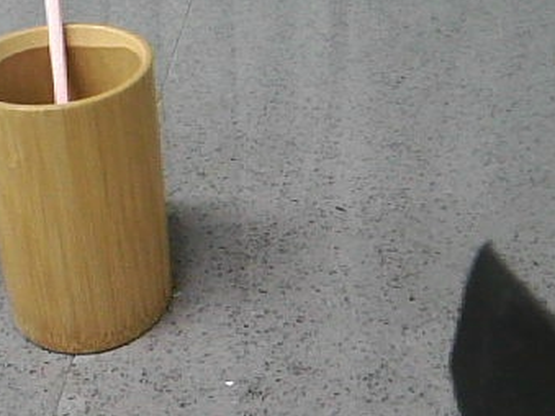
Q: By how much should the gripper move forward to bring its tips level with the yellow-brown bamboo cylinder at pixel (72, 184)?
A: 19.5 centimetres
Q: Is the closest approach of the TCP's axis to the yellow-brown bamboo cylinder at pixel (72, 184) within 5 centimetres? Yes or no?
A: No
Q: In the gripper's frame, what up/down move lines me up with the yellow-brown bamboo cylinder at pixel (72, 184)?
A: Down 6.4 centimetres
